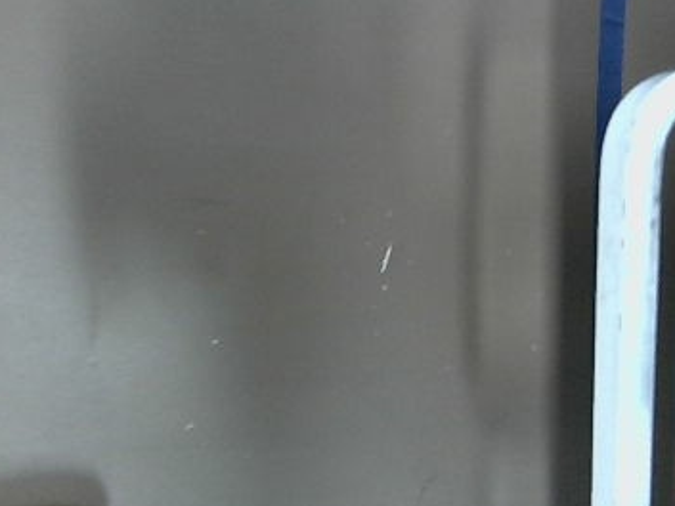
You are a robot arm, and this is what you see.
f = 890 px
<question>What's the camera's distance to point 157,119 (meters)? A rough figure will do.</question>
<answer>0.29</answer>
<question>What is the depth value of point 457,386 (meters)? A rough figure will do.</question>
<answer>0.32</answer>
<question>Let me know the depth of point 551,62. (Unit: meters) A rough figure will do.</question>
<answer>0.31</answer>
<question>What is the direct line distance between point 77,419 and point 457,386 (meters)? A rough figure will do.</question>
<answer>0.13</answer>
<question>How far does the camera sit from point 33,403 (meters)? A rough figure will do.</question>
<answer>0.29</answer>
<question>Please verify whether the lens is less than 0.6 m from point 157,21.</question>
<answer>yes</answer>
